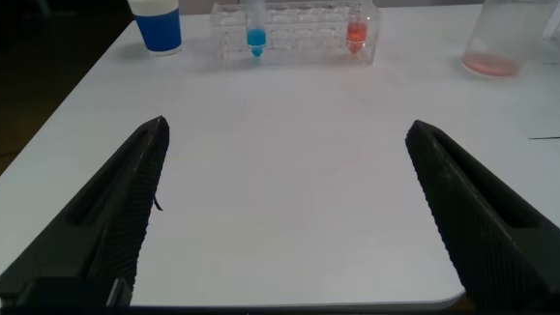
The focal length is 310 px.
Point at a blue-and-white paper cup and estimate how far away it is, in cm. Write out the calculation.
Position in the image: (153, 0)
Edges: (137, 22), (178, 18)
Apparent size = sqrt((178 - 137)**2 + (22 - 18)**2) = 41 px
Actual size ~ 6.1 cm
Depth = focal length * actual size / apparent size = 310 * 6.1 / 41 = 46.1 cm
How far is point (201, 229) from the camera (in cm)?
26.3
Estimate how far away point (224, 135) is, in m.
0.356
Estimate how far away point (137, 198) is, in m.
0.084
